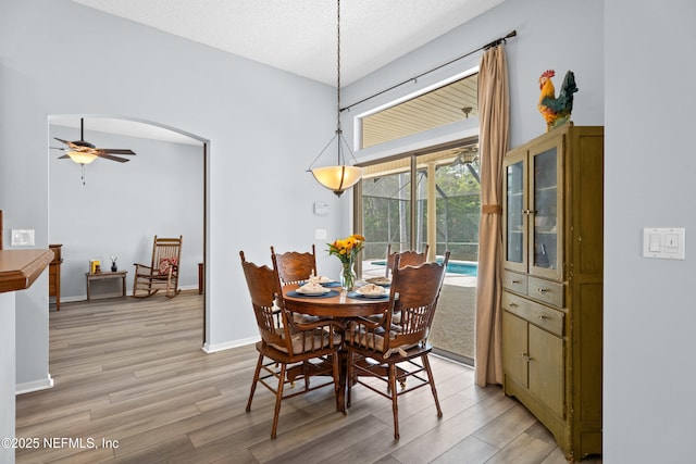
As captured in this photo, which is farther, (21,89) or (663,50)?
(21,89)

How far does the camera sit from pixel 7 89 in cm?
271

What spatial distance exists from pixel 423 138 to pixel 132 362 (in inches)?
144

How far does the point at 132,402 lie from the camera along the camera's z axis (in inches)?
100

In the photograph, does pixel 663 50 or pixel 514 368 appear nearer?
pixel 663 50

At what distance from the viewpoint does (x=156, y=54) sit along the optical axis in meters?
3.39

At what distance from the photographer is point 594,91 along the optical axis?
2330 millimetres

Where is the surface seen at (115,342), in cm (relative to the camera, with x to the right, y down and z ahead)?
(-259, 124, 386)

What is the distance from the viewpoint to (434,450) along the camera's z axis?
1.98 meters

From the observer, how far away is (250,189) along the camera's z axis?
4004 millimetres

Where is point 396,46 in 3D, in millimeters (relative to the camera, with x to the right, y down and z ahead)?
(519, -1995, 3703)

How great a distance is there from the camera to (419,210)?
384 centimetres

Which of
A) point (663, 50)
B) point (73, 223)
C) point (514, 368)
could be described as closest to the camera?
point (663, 50)

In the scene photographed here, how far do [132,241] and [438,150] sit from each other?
6002 millimetres

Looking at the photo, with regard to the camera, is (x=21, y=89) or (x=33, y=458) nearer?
(x=33, y=458)

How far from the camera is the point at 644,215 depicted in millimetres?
1399

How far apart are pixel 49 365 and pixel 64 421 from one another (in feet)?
4.11

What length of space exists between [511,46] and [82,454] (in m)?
4.11

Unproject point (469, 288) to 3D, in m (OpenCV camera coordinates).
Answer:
(1.29, 0.60, 3.67)

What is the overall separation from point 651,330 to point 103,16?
4476 millimetres

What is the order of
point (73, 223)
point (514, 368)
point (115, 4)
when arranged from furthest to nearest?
1. point (73, 223)
2. point (115, 4)
3. point (514, 368)

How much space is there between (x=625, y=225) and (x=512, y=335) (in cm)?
132

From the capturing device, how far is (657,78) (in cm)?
136
